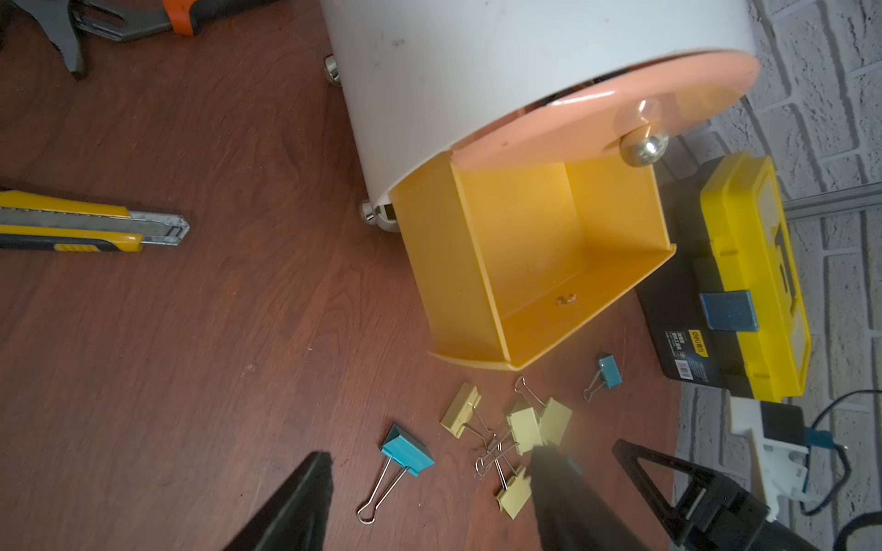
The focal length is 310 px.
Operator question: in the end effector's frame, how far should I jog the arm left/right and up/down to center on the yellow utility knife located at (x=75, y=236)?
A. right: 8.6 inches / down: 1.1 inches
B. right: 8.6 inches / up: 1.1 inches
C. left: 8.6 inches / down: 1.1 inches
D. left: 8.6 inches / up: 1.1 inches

D.

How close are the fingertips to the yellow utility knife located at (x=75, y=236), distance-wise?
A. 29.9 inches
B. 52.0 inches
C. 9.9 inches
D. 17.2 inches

C.

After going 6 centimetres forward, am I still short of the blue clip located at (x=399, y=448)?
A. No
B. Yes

B.

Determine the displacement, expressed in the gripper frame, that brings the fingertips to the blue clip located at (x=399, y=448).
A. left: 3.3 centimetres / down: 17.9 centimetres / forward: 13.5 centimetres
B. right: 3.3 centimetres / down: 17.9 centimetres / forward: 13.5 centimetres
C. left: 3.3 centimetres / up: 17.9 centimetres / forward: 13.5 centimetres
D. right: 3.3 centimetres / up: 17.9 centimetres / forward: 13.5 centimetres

A.

